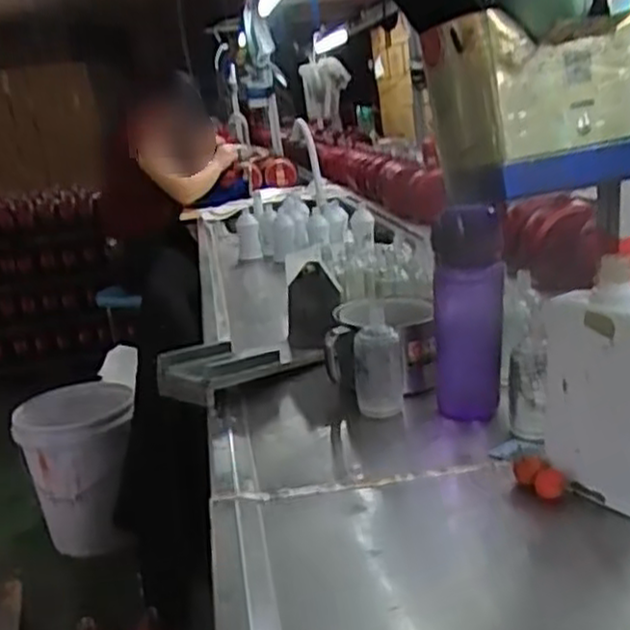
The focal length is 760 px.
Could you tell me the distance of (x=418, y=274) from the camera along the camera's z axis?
116.1cm

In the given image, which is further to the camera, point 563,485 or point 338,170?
point 338,170

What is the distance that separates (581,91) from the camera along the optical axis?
0.592 m

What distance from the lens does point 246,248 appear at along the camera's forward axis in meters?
1.851

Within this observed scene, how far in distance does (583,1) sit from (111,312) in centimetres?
253.9

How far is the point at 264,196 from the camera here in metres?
2.955

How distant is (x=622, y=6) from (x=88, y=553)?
172.0cm

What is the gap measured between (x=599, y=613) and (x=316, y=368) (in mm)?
493

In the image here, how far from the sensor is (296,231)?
5.828 feet

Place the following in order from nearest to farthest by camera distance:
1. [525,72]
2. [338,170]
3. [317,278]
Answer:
[525,72]
[317,278]
[338,170]

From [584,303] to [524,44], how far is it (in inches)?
8.25

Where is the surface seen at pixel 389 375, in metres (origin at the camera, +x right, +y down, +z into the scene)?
(0.085, 0.069, 0.858)

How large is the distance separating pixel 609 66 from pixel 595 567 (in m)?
0.419

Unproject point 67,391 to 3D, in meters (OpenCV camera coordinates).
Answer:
(-0.654, 0.204, 2.014)

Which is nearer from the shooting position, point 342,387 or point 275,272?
point 342,387

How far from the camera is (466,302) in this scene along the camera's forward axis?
0.848 m

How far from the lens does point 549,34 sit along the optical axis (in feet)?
1.844

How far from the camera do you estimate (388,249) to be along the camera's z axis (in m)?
1.268

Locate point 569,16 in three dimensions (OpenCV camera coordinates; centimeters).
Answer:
(18.0, -20.9, 54.8)

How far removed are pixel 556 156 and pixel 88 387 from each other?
1.674 meters

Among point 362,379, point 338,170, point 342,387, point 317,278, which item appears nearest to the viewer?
point 362,379

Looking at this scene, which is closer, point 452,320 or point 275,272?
point 452,320

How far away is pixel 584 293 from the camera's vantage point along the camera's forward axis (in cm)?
64.2
